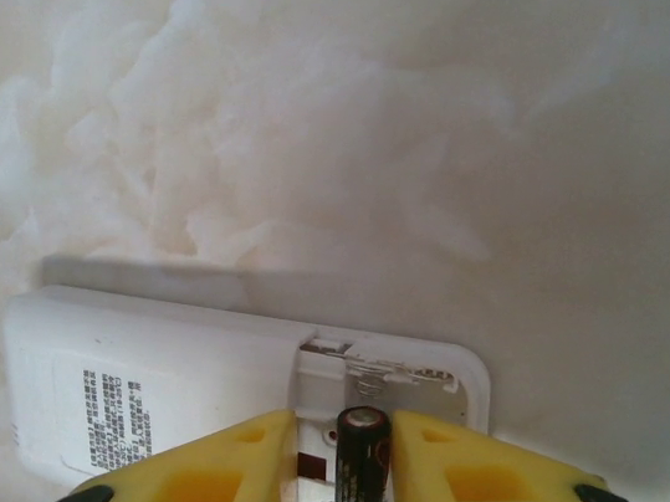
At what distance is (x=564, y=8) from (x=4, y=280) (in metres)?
0.169

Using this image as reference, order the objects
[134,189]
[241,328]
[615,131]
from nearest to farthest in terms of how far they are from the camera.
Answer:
[615,131] < [241,328] < [134,189]

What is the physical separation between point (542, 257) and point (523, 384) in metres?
0.025

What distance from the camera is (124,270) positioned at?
13.3cm

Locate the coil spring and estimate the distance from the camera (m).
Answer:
(372, 378), 0.094 m

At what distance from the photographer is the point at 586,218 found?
87mm

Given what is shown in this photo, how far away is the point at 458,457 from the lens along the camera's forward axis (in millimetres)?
71

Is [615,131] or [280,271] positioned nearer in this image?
[615,131]

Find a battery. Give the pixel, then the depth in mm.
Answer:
(363, 438), 87 mm

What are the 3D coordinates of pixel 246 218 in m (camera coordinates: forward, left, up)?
(0.115, 0.021, 0.008)

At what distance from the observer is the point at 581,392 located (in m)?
0.091

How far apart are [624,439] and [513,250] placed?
0.131 feet

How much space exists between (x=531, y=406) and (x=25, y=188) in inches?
5.82

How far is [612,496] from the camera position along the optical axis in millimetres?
61

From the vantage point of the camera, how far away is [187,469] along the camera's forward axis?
0.231ft

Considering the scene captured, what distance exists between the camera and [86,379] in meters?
0.119

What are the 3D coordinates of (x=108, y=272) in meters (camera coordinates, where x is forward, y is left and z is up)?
(0.136, 0.063, -0.006)

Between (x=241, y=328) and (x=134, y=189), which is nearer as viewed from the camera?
(x=241, y=328)

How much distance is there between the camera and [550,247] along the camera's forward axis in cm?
9.0
